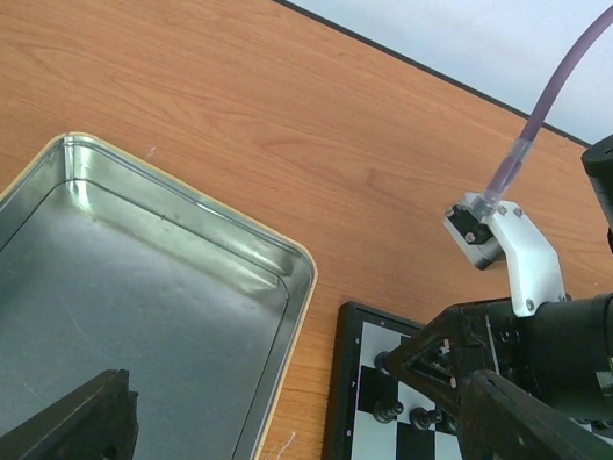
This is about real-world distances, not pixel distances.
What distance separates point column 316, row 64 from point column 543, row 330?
Straight-line distance, point column 316, row 64 to point column 543, row 330: 36.5 centimeters.
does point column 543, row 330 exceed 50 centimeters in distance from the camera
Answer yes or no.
no
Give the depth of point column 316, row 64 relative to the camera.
Looking through the camera, point column 316, row 64 is about 48.7 centimeters away.
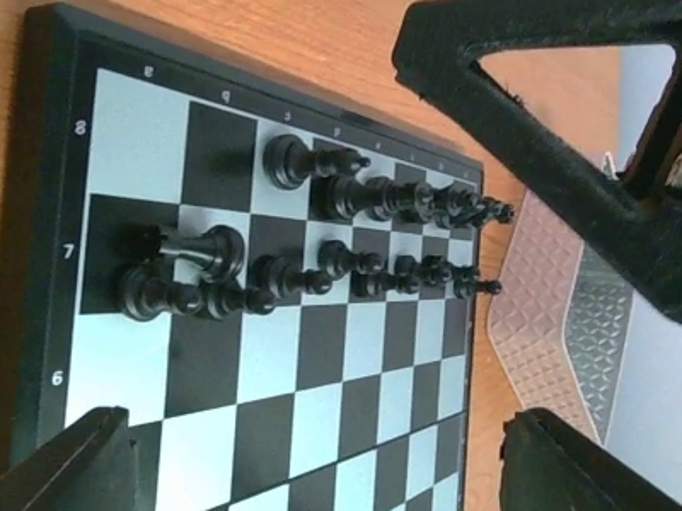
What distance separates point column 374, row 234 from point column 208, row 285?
Straight-line distance, point column 374, row 234 to point column 208, row 285: 10.3 centimeters.
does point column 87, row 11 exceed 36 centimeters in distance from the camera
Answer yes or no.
no
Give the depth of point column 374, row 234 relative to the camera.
Looking through the camera, point column 374, row 234 is about 28.9 centimeters away.
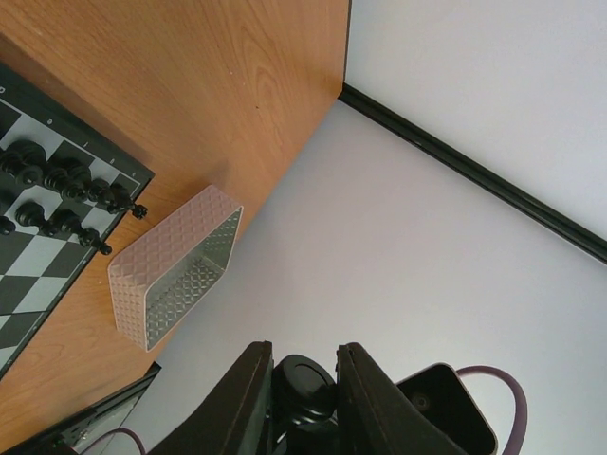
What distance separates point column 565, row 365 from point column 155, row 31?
Straight-line distance, point column 565, row 365 to point column 155, row 31: 89.7 centimeters.
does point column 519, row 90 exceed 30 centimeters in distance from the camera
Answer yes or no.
yes
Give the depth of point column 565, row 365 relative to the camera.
Looking through the camera, point column 565, row 365 is about 73.7 centimeters away.
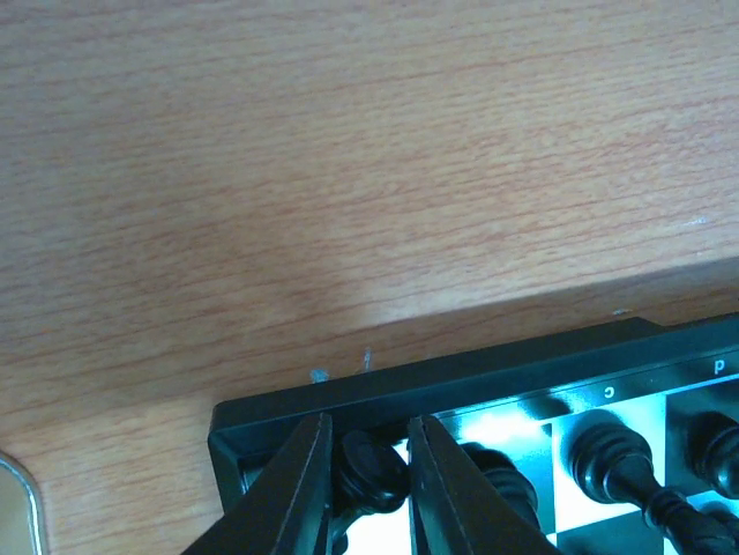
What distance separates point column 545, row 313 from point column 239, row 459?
Straight-line distance, point column 545, row 313 to point column 239, row 459: 8.4 centimeters.
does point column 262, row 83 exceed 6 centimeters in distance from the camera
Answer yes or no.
yes
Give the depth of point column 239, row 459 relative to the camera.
Looking through the camera, point column 239, row 459 is about 9.4 centimeters away.
